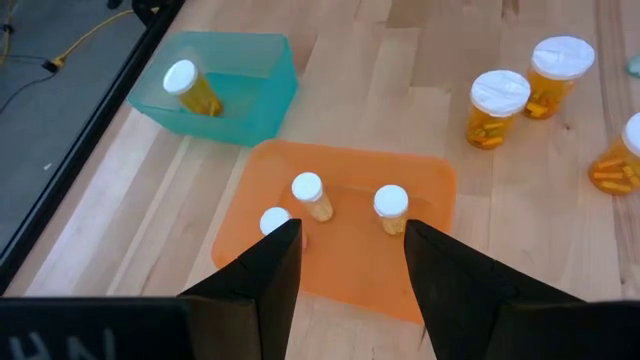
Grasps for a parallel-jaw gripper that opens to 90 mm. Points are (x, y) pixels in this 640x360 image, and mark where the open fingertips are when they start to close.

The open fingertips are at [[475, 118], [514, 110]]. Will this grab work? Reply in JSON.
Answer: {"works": false, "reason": "too_narrow"}

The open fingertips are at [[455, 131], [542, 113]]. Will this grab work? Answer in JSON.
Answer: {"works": true}

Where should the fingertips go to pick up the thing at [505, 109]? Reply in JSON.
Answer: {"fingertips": [[456, 104], [532, 120]]}

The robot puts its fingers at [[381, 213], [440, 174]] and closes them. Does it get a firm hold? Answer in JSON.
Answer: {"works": false, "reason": "finger_hits_object"}

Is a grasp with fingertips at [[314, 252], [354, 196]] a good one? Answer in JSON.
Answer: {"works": false, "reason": "misses"}

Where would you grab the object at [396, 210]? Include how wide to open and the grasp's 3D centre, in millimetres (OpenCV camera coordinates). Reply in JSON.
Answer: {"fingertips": [[365, 216], [420, 210]], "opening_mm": 48, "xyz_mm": [61, 26, 283]}

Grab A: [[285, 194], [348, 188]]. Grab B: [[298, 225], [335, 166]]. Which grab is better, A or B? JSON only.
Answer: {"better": "A", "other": "blocked"}

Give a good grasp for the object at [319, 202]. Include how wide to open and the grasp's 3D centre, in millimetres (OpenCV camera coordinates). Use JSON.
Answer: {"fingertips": [[282, 198], [351, 199]], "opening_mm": 68, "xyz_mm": [-6, 15, 307]}

